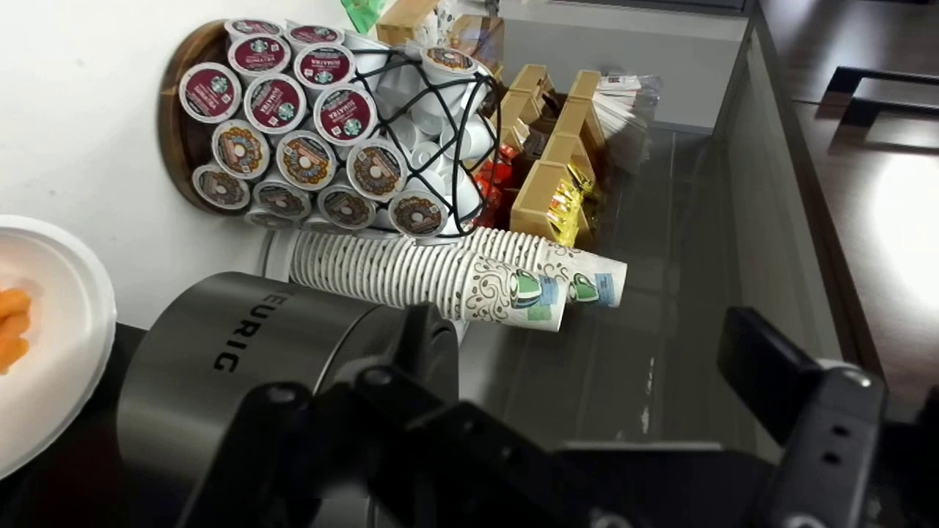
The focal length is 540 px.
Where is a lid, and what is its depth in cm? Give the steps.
Location: (210, 86)
Edges: (179, 93), (241, 93)
Span in pixels = 241 − 179 = 62 px
Actual span ≈ 5.1 cm
Depth = focal length × actual span / span in pixels = 540 × 5.1 / 62 = 44.4 cm
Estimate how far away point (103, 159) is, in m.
0.416
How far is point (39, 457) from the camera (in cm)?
31.8
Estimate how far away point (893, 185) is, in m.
0.568
